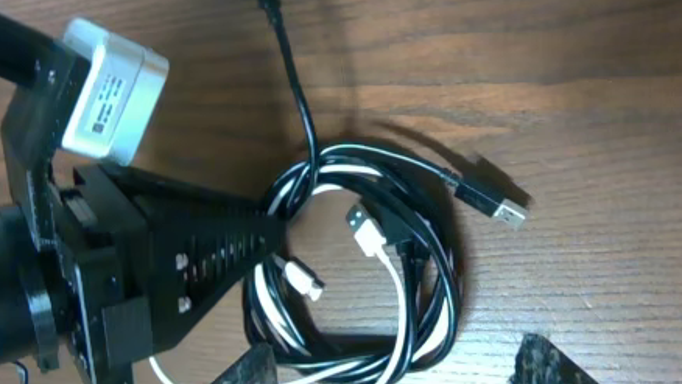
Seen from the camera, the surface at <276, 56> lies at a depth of 28.5 cm.
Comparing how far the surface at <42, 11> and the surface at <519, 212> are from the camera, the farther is the surface at <42, 11>.
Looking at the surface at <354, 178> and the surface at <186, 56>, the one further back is the surface at <186, 56>.
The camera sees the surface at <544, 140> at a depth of 22.3 cm.
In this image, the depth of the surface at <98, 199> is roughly 20.7 cm.
